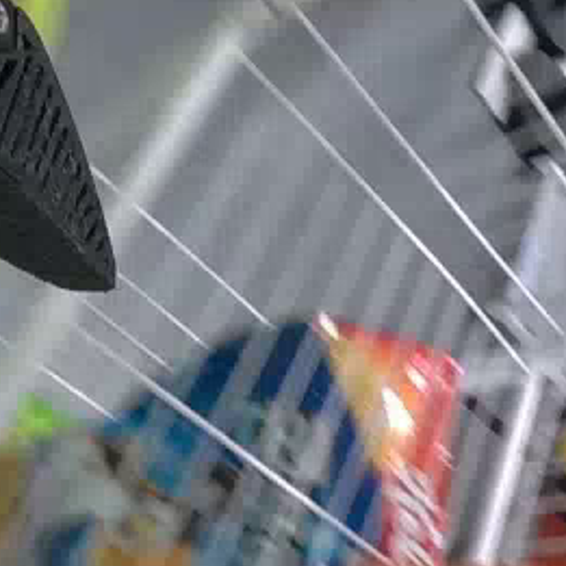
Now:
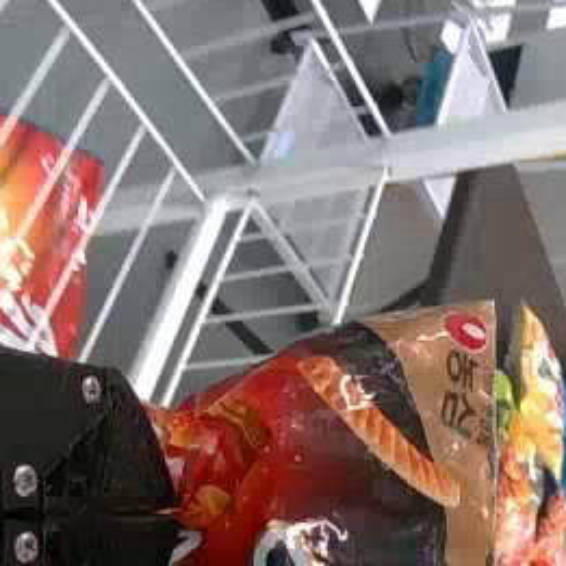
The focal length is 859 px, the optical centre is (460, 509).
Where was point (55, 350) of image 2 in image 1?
[435, 505]
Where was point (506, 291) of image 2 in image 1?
out of view
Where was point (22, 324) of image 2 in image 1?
[415, 489]
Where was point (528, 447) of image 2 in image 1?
out of view
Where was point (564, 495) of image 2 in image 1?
out of view
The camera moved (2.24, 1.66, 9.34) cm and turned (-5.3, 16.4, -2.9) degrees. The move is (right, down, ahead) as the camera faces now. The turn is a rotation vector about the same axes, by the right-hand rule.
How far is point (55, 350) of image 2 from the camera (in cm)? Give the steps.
Match in image 1: (435, 505)
Lens distortion: small
Corrected for the turn = (435, 505) rotated by (5.3, -16.4, 2.9) degrees = (181, 415)
Parallax in x = 181 - 55 = 126 px
Pixels from centre = 181 - 460 = -279 px
Depth = (focal length * move right - pixels from centre * move ahead) / parallax = (859 * 2.24 - (-279) * 9.34) / 126 = (1924.16 - (-2605.86)) / 126 = 4530.02 / 126 = 36.0 cm
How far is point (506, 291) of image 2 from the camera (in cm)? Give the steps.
Match in image 1: out of view, so can't triangulate
Depth ~ 130.5 cm
